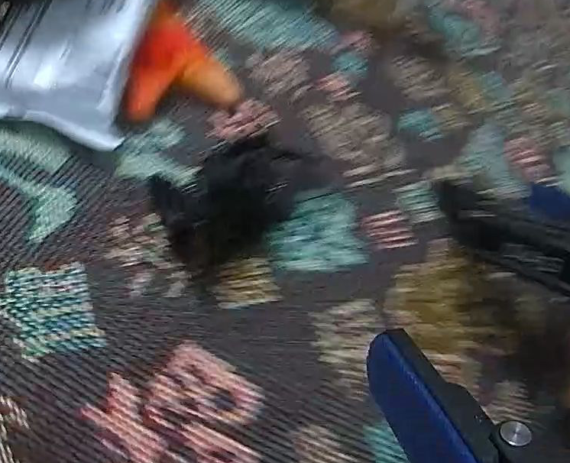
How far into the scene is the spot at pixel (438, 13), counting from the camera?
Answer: Close to 41.9 centimetres.
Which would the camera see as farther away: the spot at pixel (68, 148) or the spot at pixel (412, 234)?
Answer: the spot at pixel (412, 234)
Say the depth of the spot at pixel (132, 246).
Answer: I'd estimate 18.3 centimetres.
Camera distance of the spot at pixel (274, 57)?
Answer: I'd estimate 28.2 centimetres.
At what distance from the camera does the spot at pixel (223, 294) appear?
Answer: 18.8 centimetres, roughly.
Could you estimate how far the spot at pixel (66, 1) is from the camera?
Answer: The depth is 19.3 centimetres.
